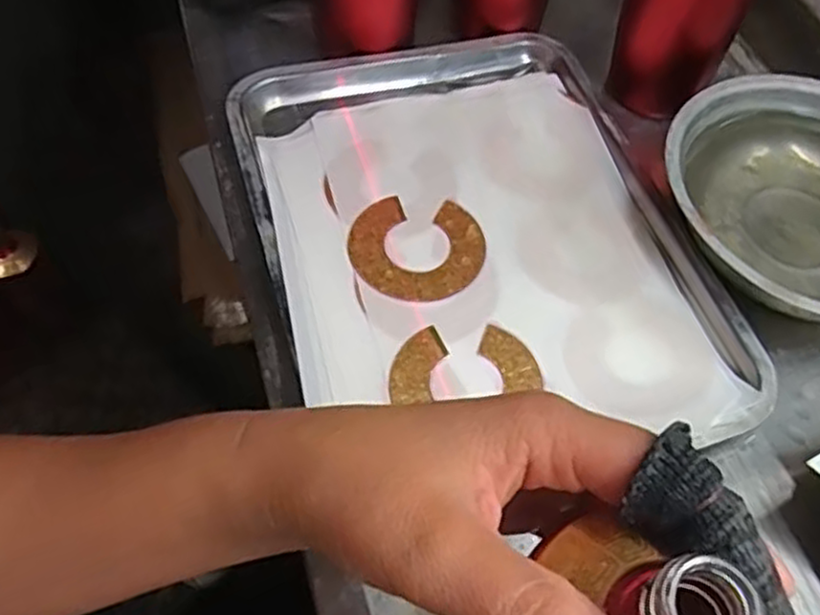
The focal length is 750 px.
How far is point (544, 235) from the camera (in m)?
0.460
